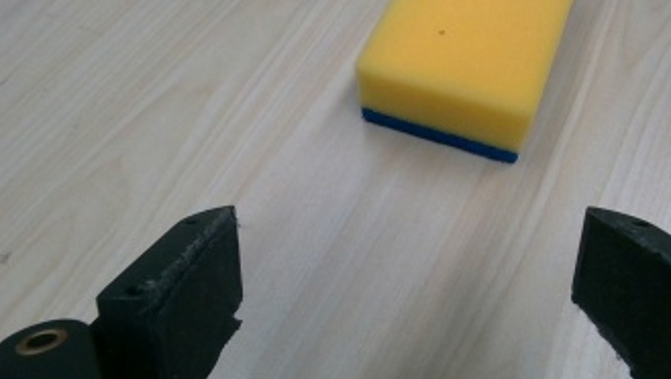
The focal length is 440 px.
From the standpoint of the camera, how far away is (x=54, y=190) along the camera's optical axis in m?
0.203

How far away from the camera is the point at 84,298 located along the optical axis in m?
0.177

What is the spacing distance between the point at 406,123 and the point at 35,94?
0.615ft

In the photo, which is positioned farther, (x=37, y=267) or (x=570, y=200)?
(x=37, y=267)

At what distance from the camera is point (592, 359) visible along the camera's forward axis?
0.451 ft

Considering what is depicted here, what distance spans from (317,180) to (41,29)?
0.617 ft

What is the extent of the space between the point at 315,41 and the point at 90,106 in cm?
11.3

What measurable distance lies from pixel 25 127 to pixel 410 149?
0.607ft

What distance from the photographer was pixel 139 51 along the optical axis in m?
0.236

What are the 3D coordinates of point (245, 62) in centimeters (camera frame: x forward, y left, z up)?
(22.2, 4.3, 6.2)

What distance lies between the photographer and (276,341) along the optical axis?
157 mm

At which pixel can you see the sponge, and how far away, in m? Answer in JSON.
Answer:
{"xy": [474, 45], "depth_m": 0.163}

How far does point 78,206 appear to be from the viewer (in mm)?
197

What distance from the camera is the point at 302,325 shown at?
0.519 feet

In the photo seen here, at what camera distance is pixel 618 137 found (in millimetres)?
173

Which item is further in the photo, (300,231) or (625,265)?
(300,231)

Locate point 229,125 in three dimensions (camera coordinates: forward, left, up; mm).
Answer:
(205, 47, 29)

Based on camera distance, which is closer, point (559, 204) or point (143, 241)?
point (559, 204)
